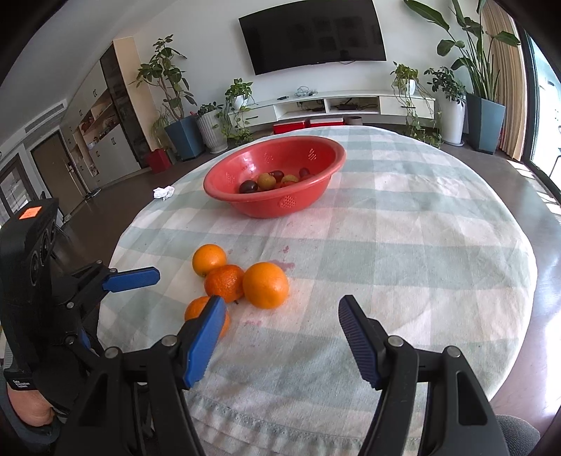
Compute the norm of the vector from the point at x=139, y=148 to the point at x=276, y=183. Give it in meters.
3.450 m

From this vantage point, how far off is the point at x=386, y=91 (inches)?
59.0 in

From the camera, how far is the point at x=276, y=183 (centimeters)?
32.8 cm

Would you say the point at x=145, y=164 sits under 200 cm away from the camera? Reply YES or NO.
NO

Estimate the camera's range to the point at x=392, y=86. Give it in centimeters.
128.0 cm

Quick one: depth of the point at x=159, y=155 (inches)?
90.7 in

